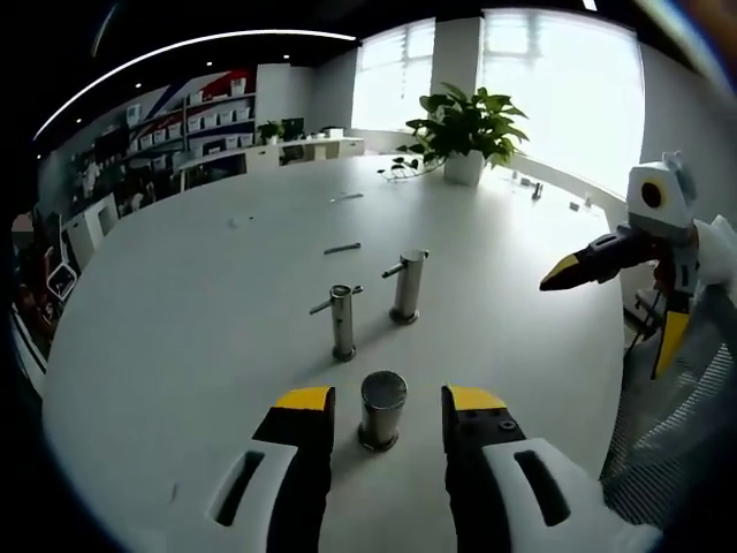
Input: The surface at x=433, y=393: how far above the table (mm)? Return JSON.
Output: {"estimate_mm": 0}
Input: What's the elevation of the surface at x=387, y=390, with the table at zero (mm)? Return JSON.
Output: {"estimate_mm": 64}
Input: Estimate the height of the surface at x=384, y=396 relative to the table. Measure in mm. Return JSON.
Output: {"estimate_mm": 64}
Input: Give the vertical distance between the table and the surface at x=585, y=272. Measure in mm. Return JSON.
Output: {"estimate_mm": 79}
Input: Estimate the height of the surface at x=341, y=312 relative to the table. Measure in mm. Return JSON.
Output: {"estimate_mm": 51}
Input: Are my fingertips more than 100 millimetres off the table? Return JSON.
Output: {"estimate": false}
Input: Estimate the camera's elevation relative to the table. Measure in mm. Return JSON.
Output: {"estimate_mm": 158}
